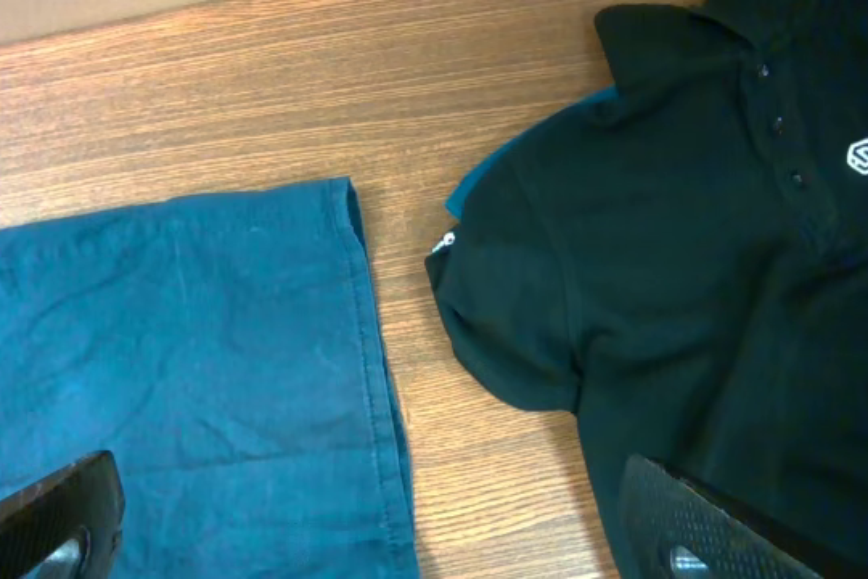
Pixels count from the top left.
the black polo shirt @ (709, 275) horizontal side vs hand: right
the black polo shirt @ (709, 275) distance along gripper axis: 20.9 cm
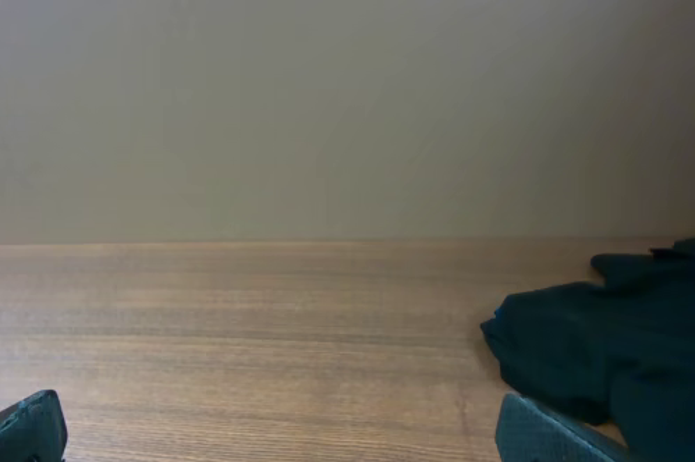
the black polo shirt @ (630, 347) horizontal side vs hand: right
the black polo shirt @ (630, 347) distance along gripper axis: 21.8 cm
